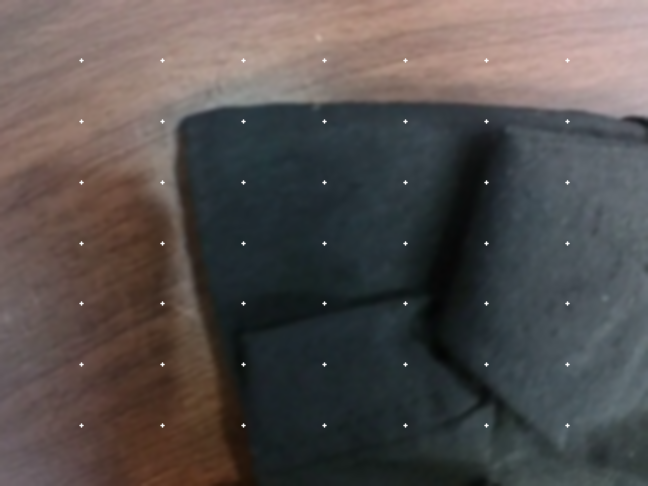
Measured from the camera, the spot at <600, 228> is 106 millimeters away.
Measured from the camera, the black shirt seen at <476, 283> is 97 millimeters away.
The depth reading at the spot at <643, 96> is 132 millimeters.
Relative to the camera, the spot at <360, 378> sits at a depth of 94 millimeters.
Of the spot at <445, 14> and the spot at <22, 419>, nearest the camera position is the spot at <22, 419>.
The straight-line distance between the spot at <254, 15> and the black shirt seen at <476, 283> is 76 millimeters.
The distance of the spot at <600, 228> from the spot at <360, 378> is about 74 millimeters.
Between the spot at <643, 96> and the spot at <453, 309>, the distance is 115 millimeters.
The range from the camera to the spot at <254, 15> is 90 millimeters.
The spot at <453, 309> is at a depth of 98 millimeters.
